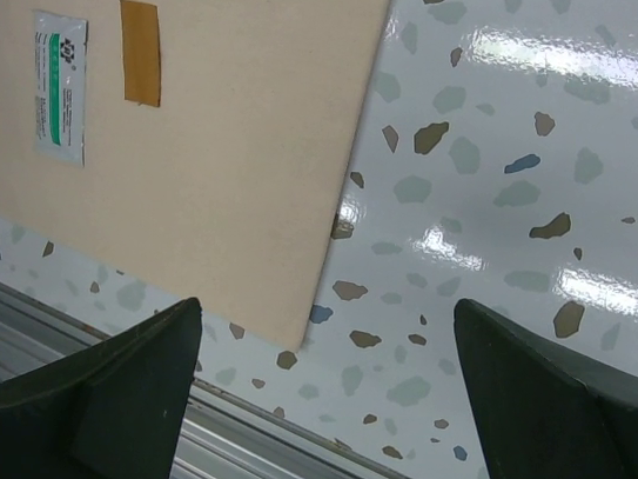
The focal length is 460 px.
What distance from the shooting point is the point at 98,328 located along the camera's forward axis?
36.2cm

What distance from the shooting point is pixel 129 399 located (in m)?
0.098

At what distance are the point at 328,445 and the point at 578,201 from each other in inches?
8.30

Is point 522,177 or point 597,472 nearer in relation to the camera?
point 597,472

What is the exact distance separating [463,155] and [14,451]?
0.211 metres

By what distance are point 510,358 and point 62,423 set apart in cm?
8.9

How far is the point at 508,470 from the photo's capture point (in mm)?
103

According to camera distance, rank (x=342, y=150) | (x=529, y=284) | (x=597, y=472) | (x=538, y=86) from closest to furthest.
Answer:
(x=597, y=472) < (x=538, y=86) < (x=529, y=284) < (x=342, y=150)

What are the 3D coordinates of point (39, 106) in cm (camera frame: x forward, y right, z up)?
(32.5, -19.4, 9.2)

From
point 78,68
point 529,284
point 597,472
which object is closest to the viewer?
point 597,472

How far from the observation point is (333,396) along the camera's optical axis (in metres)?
0.289

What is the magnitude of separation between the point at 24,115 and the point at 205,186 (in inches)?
6.27

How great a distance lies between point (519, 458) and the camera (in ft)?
0.319

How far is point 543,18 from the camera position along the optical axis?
0.660 ft

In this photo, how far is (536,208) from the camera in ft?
0.719

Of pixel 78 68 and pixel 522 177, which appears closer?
pixel 522 177

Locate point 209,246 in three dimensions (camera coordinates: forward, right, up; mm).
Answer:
(298, -70, -5)

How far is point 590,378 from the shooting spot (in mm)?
81

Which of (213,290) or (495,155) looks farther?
(213,290)

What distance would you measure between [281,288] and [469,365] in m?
0.164

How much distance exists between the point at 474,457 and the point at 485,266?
0.115 meters

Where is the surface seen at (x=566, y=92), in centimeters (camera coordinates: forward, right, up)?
(20.4, 11.1, 6.6)

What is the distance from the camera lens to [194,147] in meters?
0.285
